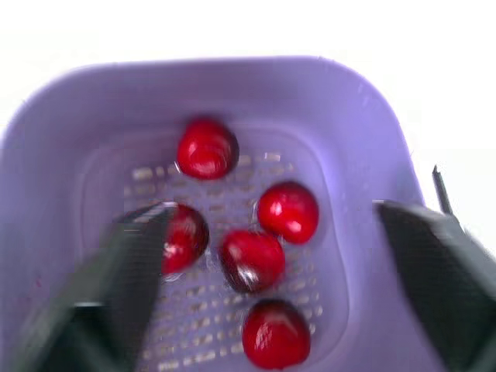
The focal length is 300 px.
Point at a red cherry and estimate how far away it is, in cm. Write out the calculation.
Pixel: (276, 333)
Opposite edges: (242, 334), (309, 334)
Size in pixels = 309 - 242 = 67 px
Physical size ≈ 3.2 cm
Depth = focal length × physical size / size in pixels = 300 × 3.2 / 67 = 14.3 cm
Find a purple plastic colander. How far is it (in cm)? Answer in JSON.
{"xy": [88, 155], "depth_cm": 14.2}
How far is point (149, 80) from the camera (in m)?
0.105
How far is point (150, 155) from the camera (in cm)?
15.2
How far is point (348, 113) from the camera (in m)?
0.133
